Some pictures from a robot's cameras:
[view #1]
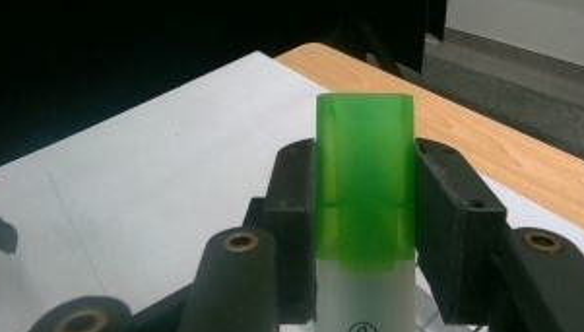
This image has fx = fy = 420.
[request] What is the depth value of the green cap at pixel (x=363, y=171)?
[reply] Close to 0.084 m.
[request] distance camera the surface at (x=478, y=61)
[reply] Maybe 1.742 m.
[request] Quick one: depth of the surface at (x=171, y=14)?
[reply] Looks like 1.036 m.
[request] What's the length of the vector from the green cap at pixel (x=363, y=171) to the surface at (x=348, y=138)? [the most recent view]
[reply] Close to 0.007 m.
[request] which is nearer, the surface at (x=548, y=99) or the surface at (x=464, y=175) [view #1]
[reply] The surface at (x=464, y=175), it seems.
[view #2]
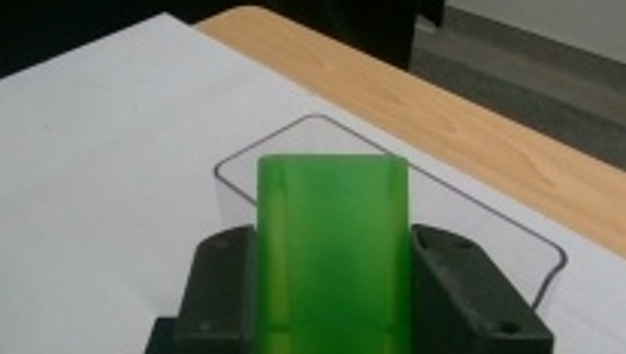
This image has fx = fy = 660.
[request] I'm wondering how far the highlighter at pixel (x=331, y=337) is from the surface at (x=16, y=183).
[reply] It's about 0.398 m.
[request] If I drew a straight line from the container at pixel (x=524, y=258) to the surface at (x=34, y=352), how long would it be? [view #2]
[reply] Best guess: 0.240 m.
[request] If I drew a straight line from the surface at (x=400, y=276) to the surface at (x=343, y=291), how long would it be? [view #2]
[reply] I get 0.008 m.
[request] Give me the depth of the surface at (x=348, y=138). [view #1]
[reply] Somewhere near 0.085 m.
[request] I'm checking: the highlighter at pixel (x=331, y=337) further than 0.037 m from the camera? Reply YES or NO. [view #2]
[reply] YES
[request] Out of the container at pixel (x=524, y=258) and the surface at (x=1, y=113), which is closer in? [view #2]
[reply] The container at pixel (x=524, y=258) sits closer.
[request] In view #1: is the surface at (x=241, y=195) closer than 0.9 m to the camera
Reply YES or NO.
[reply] YES
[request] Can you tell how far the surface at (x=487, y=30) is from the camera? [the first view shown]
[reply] Around 1.709 m.
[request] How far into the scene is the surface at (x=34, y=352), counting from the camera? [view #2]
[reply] Roughly 0.320 m from the viewpoint.
